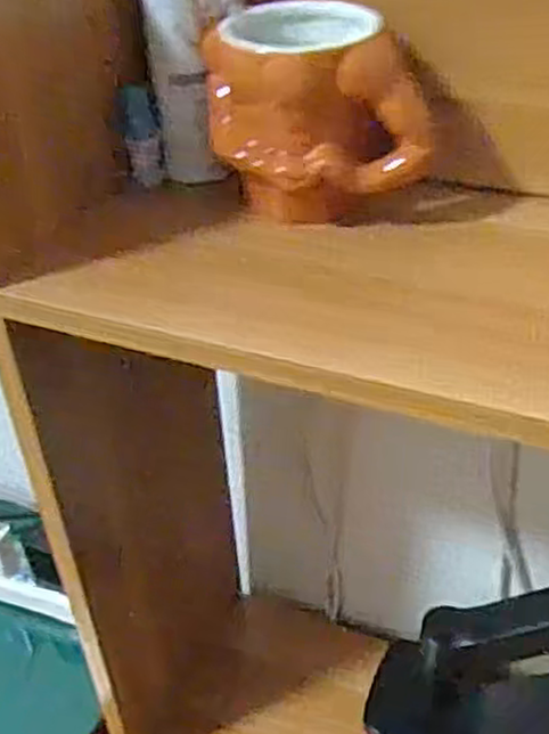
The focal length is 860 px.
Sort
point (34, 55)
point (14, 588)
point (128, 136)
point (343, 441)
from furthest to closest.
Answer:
point (14, 588) > point (343, 441) > point (128, 136) > point (34, 55)

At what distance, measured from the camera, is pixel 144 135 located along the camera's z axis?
1.608 ft

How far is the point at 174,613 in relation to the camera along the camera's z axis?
2.442 feet

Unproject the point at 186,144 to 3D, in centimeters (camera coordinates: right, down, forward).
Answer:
(-5.1, -12.8, 49.5)

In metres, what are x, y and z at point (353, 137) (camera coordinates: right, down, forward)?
(0.039, -0.113, 0.420)

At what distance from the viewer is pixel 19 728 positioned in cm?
103.1

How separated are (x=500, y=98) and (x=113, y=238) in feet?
0.76

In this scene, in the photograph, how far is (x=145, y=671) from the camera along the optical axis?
725 millimetres

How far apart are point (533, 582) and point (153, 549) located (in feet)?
1.01

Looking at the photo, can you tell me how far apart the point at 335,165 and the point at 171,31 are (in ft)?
0.39

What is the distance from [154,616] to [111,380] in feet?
0.76

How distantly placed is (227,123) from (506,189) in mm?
156

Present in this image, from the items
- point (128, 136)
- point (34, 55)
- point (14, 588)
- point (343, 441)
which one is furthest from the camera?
point (14, 588)

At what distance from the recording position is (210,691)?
2.666 ft

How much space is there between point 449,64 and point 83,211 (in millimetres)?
219

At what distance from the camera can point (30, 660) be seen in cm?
92.6

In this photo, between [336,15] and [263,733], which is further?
[263,733]

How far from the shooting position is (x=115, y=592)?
66.7 cm

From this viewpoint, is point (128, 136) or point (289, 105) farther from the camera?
point (128, 136)

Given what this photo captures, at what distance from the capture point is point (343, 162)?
426 mm

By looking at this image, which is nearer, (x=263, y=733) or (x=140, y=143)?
(x=140, y=143)

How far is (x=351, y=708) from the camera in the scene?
30.05 inches

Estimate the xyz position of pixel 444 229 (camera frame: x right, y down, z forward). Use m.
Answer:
(0.090, -0.073, 0.454)
